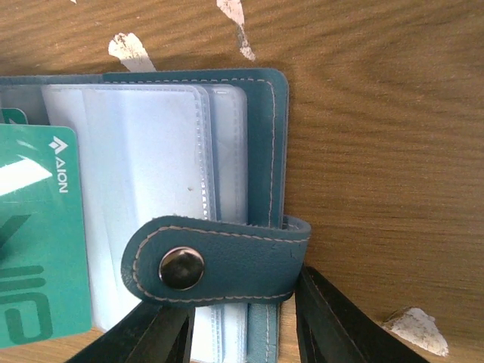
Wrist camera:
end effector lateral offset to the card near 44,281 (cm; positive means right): -6.4
